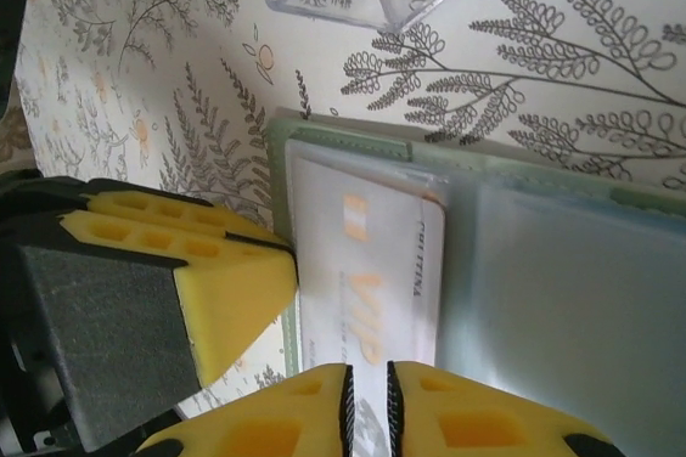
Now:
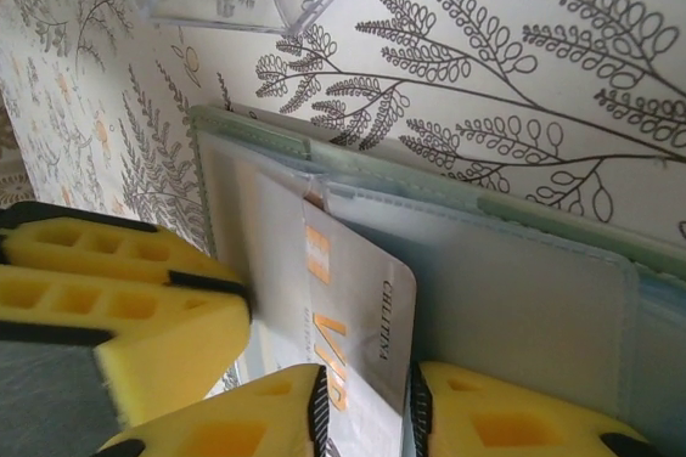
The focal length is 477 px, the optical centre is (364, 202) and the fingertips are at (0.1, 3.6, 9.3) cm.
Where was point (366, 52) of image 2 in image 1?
[479, 50]
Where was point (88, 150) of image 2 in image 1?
[121, 149]
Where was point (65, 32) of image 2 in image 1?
[110, 31]
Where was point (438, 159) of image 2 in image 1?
[552, 153]
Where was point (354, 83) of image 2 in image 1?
[461, 80]
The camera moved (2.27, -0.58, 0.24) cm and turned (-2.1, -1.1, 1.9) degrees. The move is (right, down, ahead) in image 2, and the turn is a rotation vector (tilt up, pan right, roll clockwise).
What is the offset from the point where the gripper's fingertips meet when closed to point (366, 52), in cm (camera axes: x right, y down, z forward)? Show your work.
Match in image 1: (479, 50)
Lens distortion: small
Without the rotation = (479, 50) rotated by (2.1, 1.1, -1.9) degrees = (485, 26)
Shift in x = 485 − 366 = 119 px
Pixels from centre = 485 − 364 = 121 px
Depth = (focal length × move right − pixels from centre × move ahead) ÷ shift = (477 × 2.27 − 121 × 0.24) ÷ 119 = (1082.79 − 29.04) ÷ 119 = 1053.75 ÷ 119 = 8.9 cm
Right of the camera = (x − centre x) × depth ÷ focal length = (366 − 364) × 8.9 ÷ 477 = 0.0 cm
Down from the camera = (y − centre y) × depth ÷ focal length = (52 − 202) × 8.9 ÷ 477 = -2.8 cm
From the fingertips = (right, down, depth) − fingertips = (0.0, -2.8, 8.9) − (0.1, 3.6, 9.3) = (-0.1, -6.4, -0.4) cm
Would closing now pinch that exact spot? no
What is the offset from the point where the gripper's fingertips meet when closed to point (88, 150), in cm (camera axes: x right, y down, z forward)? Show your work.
Match in image 1: (121, 149)
Lens distortion: small
Without the rotation = (121, 149) rotated by (2.1, 1.1, -1.9) degrees = (129, 140)
Shift in x = 129 − 88 = 41 px
Pixels from centre = 129 − 364 = -235 px
Depth = (focal length × move right − pixels from centre × move ahead) ÷ shift = (477 × 2.27 − (-235) × 0.24) ÷ 41 = (1082.79 − (-56.4)) ÷ 41 = 1139.19 ÷ 41 = 27.8 cm
Right of the camera ≈ -16.3 cm
Down from the camera ≈ -3.1 cm
From the fingertips = (right, down, depth) − fingertips = (-16.3, -3.1, 27.8) − (0.1, 3.6, 9.3) = (-16.4, -6.7, 18.5) cm
Would closing now pinch that exact spot? no
